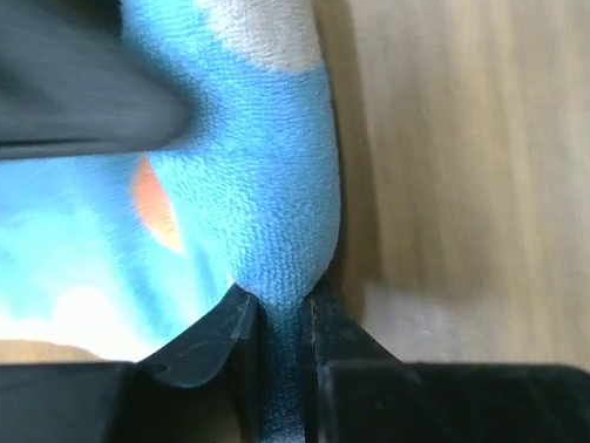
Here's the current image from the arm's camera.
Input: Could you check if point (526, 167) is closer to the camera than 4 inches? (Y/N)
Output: N.
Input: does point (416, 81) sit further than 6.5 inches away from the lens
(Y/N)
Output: N.
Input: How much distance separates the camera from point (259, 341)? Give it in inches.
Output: Depth: 3.9 inches.
